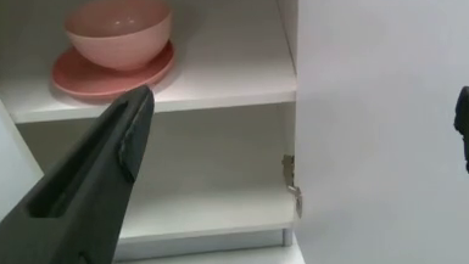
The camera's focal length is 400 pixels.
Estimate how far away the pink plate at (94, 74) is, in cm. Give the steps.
True size ≈ 15.3 cm
Edges: (52, 77), (169, 70)
Size in the image = √((169 − 52)² + (77 − 70)²) = 117 px
Depth = focal length × true size / size in the image = 400 × 15.3 / 117 = 52.3 cm
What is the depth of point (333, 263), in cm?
49.6
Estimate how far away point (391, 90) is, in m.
0.271
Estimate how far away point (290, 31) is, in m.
0.558
